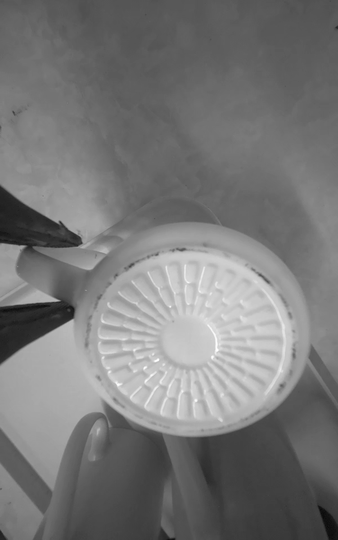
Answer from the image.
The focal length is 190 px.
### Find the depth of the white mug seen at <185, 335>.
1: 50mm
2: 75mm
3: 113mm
2

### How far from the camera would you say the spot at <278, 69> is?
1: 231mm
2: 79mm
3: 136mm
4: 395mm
3

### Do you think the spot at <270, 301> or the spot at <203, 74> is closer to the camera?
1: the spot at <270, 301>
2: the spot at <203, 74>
1

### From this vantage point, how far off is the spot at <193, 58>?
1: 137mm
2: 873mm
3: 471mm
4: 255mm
1

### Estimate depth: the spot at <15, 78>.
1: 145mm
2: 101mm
1

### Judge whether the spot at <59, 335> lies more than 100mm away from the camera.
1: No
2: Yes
2

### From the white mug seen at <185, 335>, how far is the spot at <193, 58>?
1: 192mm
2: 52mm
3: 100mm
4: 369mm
1

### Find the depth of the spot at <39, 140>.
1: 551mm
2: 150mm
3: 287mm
2

